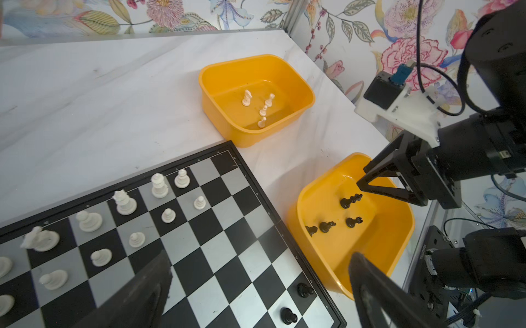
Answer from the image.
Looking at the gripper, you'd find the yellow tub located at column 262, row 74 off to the right in this shot.
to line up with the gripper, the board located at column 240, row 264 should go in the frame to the right.
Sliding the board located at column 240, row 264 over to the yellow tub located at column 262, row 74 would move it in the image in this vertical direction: up.
